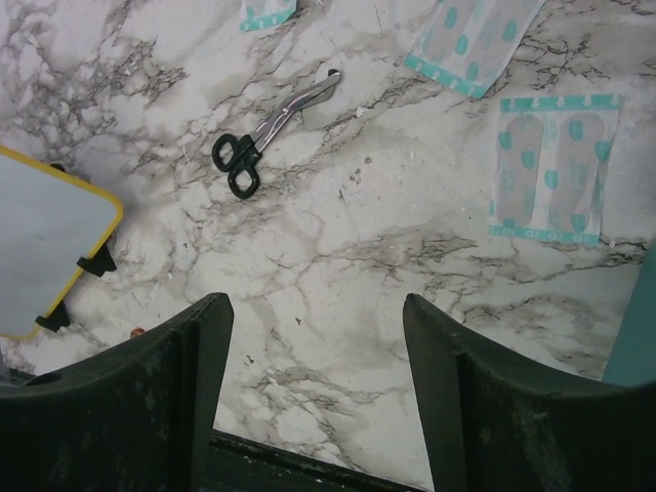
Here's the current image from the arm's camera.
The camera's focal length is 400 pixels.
Prompt: how long the teal-printed plaster packet at 555,138 is? No need to be exact. Tell me briefly.
Response: Estimated 88 millimeters.

Prompt: What's the z-distance of the teal-printed plaster packet at 555,138 from the camera? No need to be exact. Tell me briefly.
Response: Around 245 millimeters.

